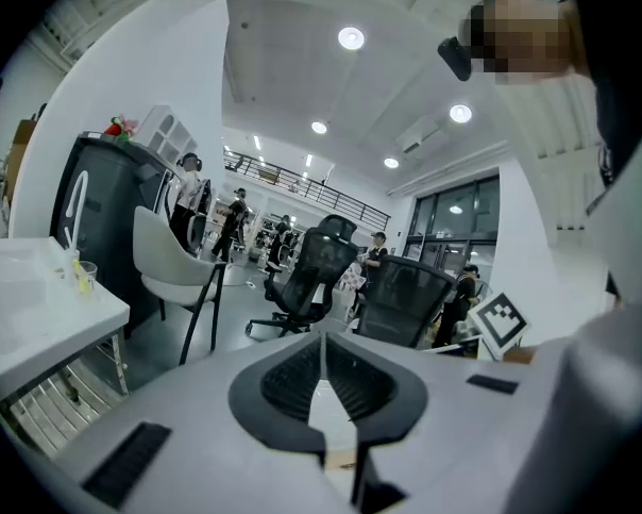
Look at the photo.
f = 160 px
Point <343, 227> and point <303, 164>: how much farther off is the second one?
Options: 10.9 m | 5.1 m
5.1 m
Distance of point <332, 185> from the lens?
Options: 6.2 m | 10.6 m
6.2 m
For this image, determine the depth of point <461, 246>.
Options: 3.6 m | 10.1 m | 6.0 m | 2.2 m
3.6 m
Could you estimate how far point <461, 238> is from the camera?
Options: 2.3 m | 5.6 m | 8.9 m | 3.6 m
3.6 m
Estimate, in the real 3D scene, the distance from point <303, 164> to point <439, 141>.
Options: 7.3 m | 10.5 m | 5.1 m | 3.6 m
5.1 m
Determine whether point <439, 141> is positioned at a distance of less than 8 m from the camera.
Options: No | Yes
Yes
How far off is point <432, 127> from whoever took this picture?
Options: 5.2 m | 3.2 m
3.2 m
